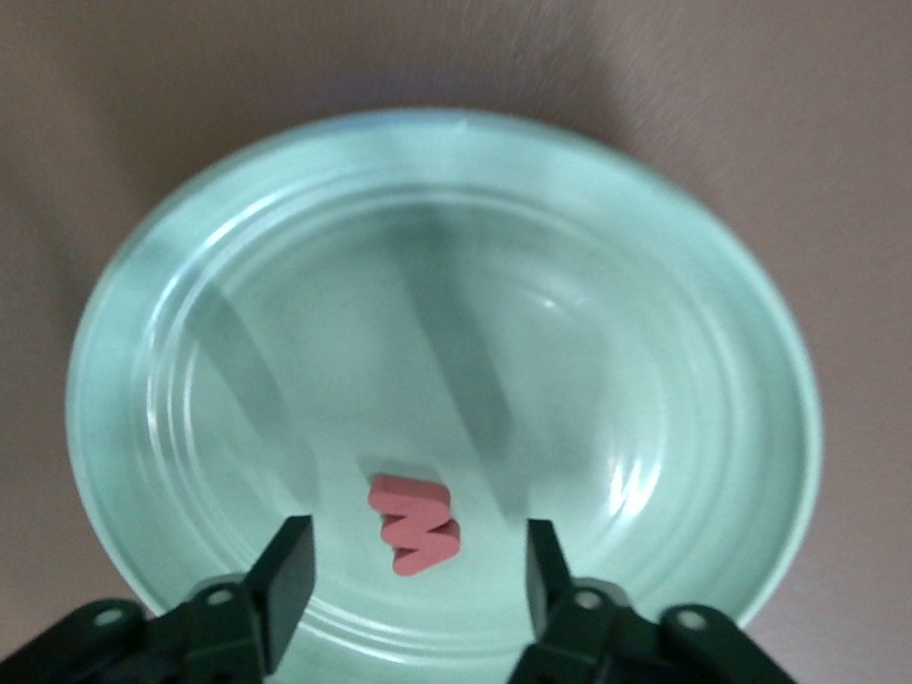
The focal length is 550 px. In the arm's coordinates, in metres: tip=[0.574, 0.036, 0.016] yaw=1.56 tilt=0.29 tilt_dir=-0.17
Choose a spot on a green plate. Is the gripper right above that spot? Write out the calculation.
Green plate: pixel (473, 302)
Where the gripper would land: (425, 526)
Error right in the picture ≈ 0.015 m
Error up in the picture ≈ 0.071 m
Picture right, in the arm's axes = (cos(yaw), sin(yaw)) = (cos(1.56), sin(1.56)) = (0.011, 1.000)
Picture up, in the arm's axes = (-sin(yaw), cos(yaw)) = (-1.000, 0.011)
Move = error right × picture right + error up × picture up = 0.015 × (0.011, 1.000) + 0.071 × (-1.000, 0.011) = (-0.071, 0.016) m
New position = tip + move = (0.574, 0.036) + (-0.071, 0.016) = (0.503, 0.052) m
Length of the move = √((-0.071)² + 0.016²) = 0.073 m
Lined up (within 0.02 m)? 0.073 ≥ 0.02, so no
